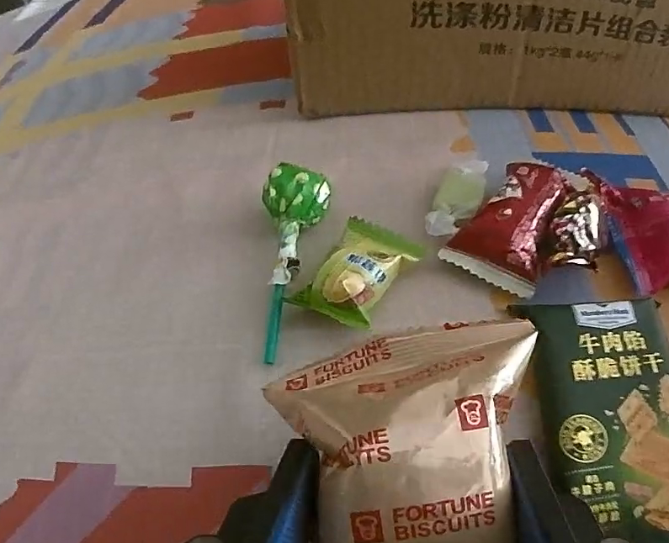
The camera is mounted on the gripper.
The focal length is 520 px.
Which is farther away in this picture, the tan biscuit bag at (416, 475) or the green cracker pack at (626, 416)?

The green cracker pack.

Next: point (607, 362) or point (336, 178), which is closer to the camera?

Point (607, 362).

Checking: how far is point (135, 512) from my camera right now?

Approx. 13.1 centimeters.

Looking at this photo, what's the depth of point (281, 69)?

Approx. 28.1 centimeters.

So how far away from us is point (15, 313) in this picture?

Approx. 18.6 centimeters.

